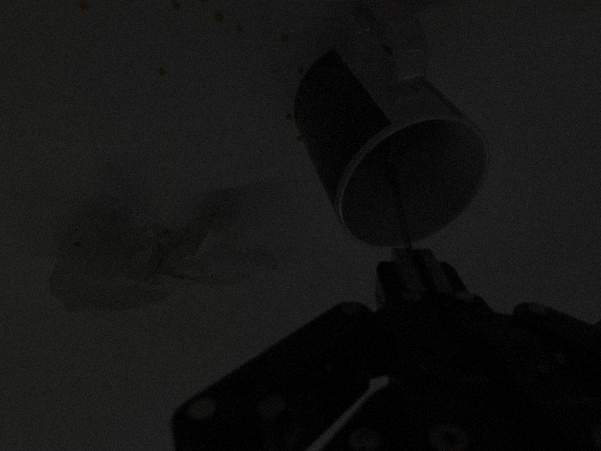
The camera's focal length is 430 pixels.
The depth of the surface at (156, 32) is 0.235 m.
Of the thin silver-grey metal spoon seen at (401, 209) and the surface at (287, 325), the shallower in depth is the thin silver-grey metal spoon seen at (401, 209).
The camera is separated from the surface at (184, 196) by 0.312 m.
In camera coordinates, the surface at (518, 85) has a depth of 0.319 m.
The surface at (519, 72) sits 0.312 m from the camera.
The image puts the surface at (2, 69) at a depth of 0.230 m.
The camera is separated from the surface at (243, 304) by 0.414 m.
